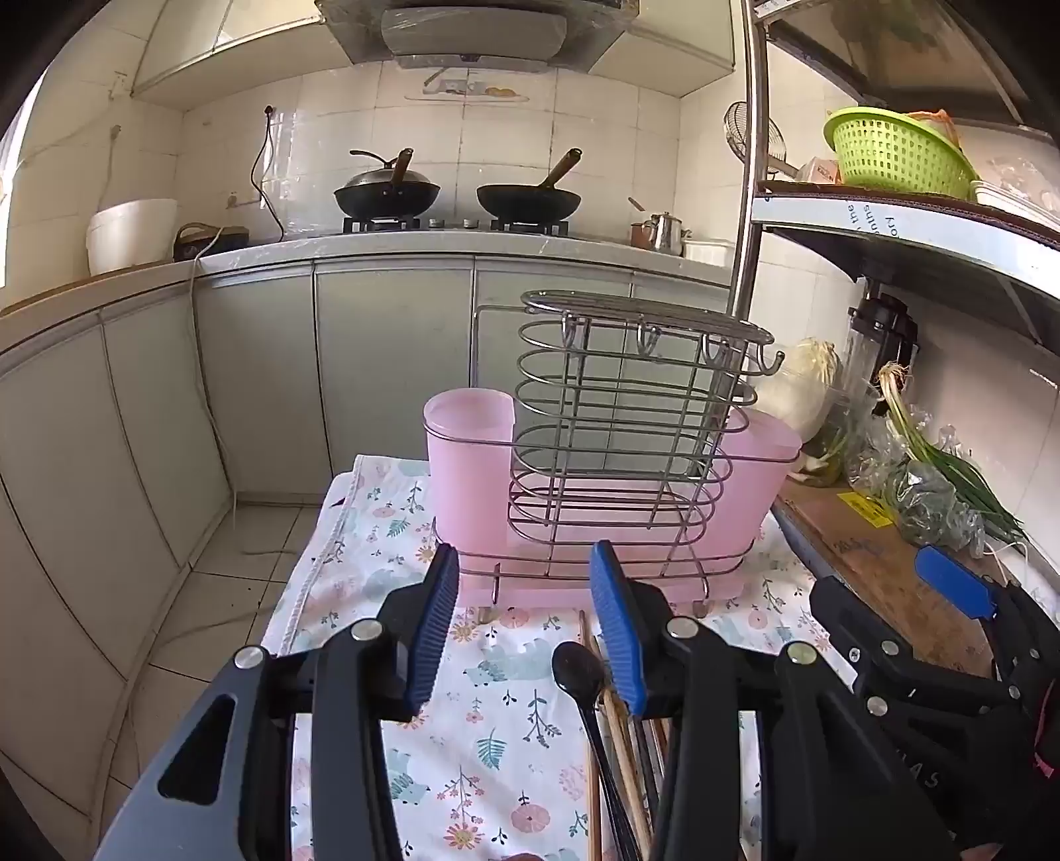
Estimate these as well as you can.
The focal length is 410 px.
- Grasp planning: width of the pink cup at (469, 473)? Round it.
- 5cm
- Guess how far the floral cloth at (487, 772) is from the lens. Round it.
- 19cm
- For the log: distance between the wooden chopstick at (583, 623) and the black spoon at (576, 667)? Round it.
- 5cm
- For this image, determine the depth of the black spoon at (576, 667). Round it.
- 25cm
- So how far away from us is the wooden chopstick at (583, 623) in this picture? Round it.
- 30cm
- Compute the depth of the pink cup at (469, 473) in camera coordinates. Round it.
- 25cm
